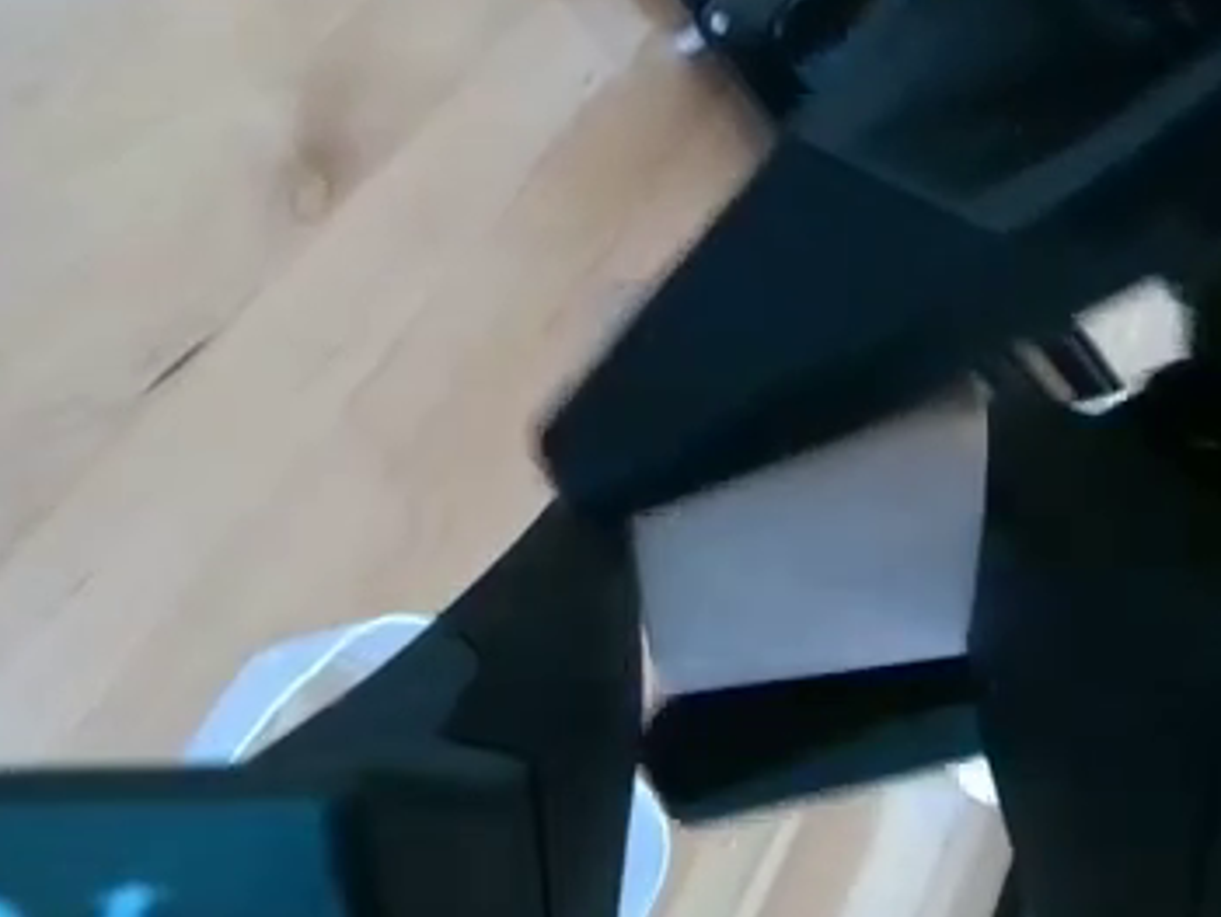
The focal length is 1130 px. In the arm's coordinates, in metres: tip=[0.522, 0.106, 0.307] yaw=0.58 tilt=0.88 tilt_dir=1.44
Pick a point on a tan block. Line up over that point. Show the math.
Tan block: at (807, 570)
Where the gripper would land: (788, 542)
Offset right in the image ≈ -0.007 m
Offset up in the image ≈ -0.004 m
Image right, in the arm's axes = (cos(yaw), sin(yaw)) = (cos(0.58), sin(0.58)) = (0.836, 0.548)
Image up, in the arm's axes = (-sin(yaw), cos(yaw)) = (-0.548, 0.836)
Move = offset right × image right + offset up × image up = -0.007 × (0.836, 0.548) + (-0.004) × (-0.548, 0.836) = (-0.004, -0.007) m
Target = tip + move = (0.522, 0.106) + (-0.004, -0.007) = (0.518, 0.099) m
Distance to move = √((-0.004)² + (-0.007)²) = 0.008 m
Lined up before moving (within 0.02 m)? 0.008 < 0.02, so yes
